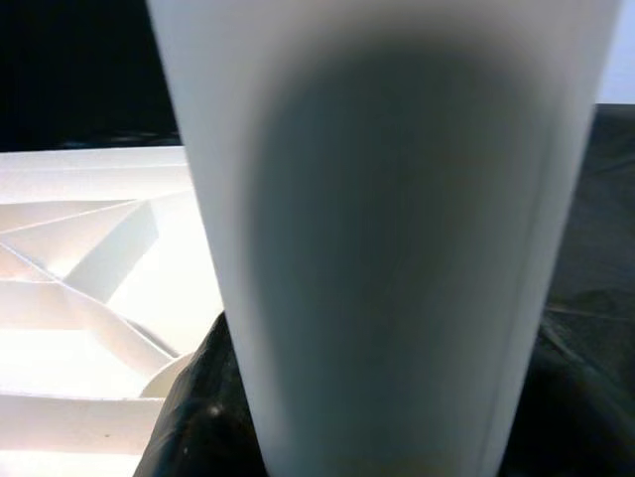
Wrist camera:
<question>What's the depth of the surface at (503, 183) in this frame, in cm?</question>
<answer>5.3 centimeters, roughly.</answer>
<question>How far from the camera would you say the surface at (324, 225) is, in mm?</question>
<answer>Depth: 48 millimeters.</answer>
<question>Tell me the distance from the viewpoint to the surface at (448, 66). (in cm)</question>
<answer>Somewhere near 4.2 centimeters.</answer>
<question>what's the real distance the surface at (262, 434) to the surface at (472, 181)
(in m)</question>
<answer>Estimated: 0.047 meters.</answer>
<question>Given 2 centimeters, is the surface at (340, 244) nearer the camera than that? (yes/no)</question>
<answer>no</answer>
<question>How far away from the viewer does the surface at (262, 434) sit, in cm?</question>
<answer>Looks like 6.0 centimeters.</answer>
